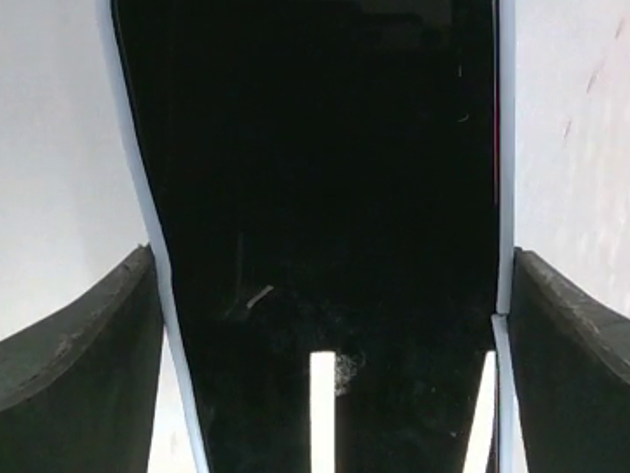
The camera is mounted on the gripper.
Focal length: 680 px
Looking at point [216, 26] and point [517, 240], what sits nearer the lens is point [216, 26].
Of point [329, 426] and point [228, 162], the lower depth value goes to point [228, 162].
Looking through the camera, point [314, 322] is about 152 mm away.
